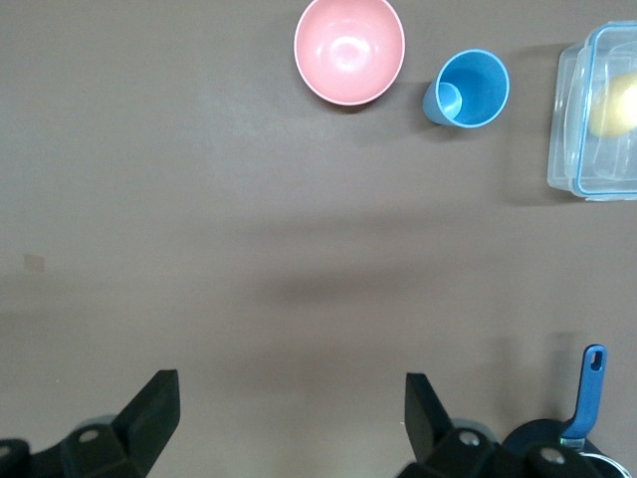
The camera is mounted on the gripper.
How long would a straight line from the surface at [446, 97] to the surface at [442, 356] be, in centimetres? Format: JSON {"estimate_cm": 38.8}
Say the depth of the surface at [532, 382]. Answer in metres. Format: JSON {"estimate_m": 0.617}
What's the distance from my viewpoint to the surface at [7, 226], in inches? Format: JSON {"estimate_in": 21.9}
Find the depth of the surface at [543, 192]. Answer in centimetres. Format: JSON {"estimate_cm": 55.9}
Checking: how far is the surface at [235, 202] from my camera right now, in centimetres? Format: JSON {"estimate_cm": 55.5}
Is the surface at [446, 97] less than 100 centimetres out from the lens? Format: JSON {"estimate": true}
